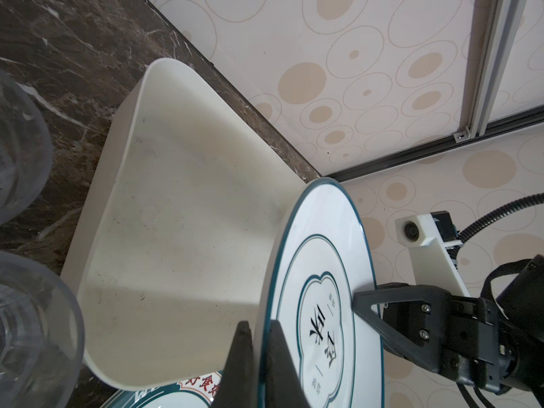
Which has the larger depth value, pixel (96,34) or pixel (345,55)? pixel (345,55)
How far away does pixel (169,54) sit from the point where this was shot? Report lengths in millimeters. A rough figure will do. Just the number. 314
Order pixel (522,188) and pixel (169,315) by distance to the camera: which is closest? pixel (169,315)
Pixel (218,264) or pixel (462,221): which one is nearer the camera? pixel (218,264)
